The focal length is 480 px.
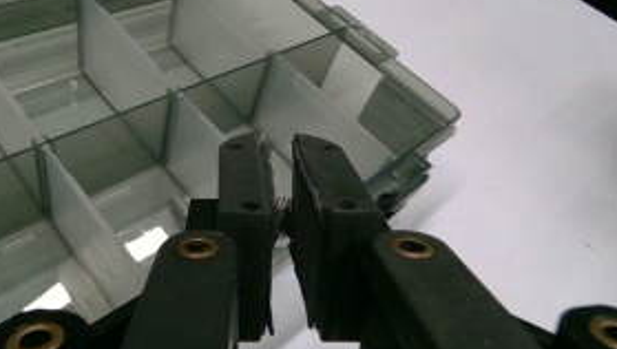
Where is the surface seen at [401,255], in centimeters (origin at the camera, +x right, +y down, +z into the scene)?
(1.4, 1.2, 7.4)

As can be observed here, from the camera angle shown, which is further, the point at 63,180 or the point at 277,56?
the point at 277,56

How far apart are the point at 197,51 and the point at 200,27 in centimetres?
1.2

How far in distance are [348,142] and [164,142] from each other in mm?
69

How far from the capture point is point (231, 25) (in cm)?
19.8

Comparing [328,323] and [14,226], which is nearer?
[328,323]

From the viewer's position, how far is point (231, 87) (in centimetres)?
18.1

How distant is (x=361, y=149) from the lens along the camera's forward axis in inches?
7.06

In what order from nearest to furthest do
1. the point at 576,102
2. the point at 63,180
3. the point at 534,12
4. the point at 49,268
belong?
the point at 63,180
the point at 49,268
the point at 576,102
the point at 534,12

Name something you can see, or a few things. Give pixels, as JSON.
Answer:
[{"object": "box", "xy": [109, 111]}]

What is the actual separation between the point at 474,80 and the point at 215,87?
0.635 ft

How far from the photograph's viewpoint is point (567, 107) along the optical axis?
0.327 metres

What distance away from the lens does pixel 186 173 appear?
17.5cm

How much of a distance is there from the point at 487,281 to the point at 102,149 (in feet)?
0.528

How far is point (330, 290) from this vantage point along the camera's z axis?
83 mm

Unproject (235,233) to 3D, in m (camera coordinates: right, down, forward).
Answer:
(-0.012, 0.010, 0.080)

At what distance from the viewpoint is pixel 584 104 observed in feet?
1.102

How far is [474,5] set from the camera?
38.2cm
